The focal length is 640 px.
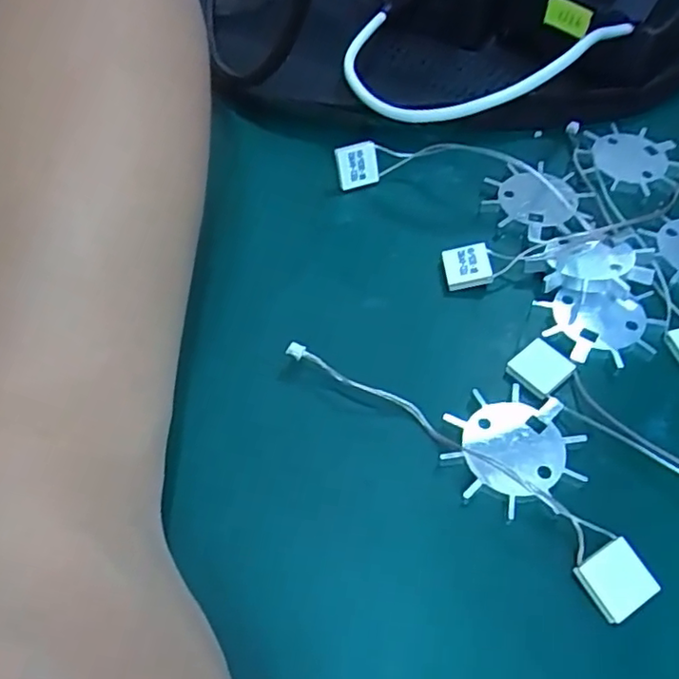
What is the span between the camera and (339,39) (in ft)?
0.939

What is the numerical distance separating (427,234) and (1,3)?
160mm

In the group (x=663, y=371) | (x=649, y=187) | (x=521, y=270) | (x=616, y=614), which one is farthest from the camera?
(x=649, y=187)

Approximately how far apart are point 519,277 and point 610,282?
0.029 meters

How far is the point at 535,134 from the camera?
0.273m

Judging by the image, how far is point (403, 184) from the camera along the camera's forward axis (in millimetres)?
258

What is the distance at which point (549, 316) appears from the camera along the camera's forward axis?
21.6 centimetres

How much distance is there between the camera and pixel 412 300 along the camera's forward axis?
8.81 inches

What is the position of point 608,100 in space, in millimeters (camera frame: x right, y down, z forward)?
(116, -103, 276)

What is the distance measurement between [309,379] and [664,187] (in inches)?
6.29

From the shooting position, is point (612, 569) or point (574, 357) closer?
point (612, 569)

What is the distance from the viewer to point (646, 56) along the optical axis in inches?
10.57

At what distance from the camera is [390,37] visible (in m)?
0.299

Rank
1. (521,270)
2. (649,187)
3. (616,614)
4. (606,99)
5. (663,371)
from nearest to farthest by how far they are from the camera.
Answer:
(616,614) < (663,371) < (521,270) < (649,187) < (606,99)

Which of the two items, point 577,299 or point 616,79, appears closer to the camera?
point 577,299

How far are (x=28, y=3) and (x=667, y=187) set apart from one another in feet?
0.766

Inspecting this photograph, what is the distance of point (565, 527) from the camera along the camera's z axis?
172mm

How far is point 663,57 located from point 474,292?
14.6 cm

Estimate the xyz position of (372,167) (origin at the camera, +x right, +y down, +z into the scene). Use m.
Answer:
(0.013, -0.068, 0.252)

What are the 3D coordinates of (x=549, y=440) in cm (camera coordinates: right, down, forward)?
(6.1, 3.0, 18.6)

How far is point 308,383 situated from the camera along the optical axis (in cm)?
20.1

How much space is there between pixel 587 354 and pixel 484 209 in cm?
7.1

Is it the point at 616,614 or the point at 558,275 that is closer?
the point at 616,614
